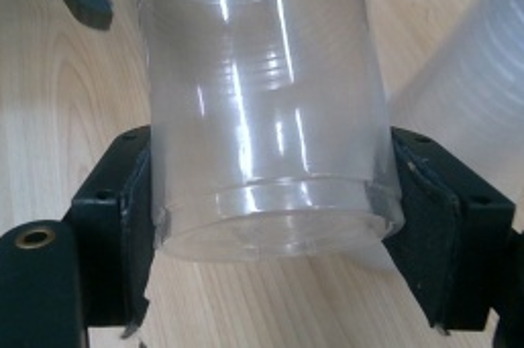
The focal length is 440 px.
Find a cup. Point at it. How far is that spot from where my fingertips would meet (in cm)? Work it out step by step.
Where the fingertips would meet: pixel (260, 165), depth ≈ 11.2 cm
Cup: pixel (276, 180), depth ≈ 7.3 cm
Forward = object depth − fingertip depth = 7.3 − 11.2 = -3.9 cm
Right of the fingertips ≈ 0.0 cm
Down from the fingertips ≈ 0.0 cm
Distance = √(forward² + right² + down²) = √((-3.9)² + 0.0² + 0.0²) = 3.9 cm
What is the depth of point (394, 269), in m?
0.262
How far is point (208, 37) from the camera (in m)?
0.080
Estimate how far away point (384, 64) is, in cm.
33.2
